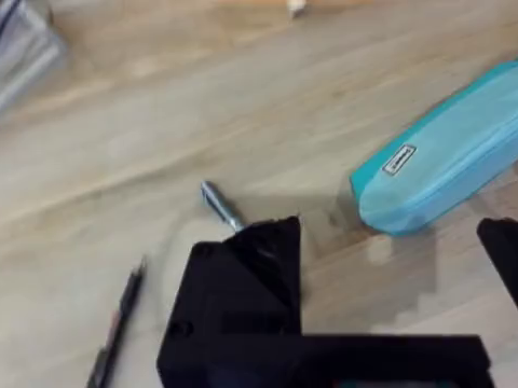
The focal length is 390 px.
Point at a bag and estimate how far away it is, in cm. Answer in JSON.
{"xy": [472, 140], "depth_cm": 30.2}
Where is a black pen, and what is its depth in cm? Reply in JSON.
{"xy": [116, 330], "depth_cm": 36.0}
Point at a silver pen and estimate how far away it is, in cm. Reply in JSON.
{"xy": [221, 205], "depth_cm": 37.5}
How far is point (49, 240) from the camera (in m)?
0.37
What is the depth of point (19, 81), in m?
0.38
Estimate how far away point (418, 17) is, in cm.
40.9
